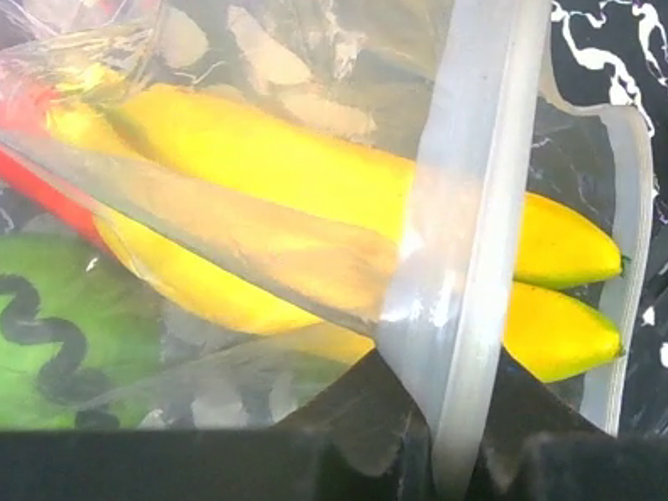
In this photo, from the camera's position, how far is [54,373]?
9.37 inches

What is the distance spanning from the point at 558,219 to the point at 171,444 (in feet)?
0.604

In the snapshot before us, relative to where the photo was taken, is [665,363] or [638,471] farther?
[665,363]

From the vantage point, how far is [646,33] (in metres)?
0.392

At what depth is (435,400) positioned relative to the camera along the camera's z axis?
0.088m

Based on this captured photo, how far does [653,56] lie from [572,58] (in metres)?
0.059

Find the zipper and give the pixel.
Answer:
[484, 144]

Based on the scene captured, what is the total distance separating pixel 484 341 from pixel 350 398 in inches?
0.71

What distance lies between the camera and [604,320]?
0.201 m

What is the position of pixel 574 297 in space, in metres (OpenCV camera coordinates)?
(0.073, 0.014, 0.216)

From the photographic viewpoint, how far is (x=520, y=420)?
8.1 centimetres

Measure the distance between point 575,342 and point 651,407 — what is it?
256 millimetres

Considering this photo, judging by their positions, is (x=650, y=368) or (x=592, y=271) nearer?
(x=592, y=271)

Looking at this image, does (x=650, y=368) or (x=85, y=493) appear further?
(x=650, y=368)

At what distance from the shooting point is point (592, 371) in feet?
0.656

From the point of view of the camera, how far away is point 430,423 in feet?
0.282

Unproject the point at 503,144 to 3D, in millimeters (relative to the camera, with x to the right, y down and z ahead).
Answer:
(20, -12, 84)

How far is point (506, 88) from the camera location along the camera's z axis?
0.277 ft
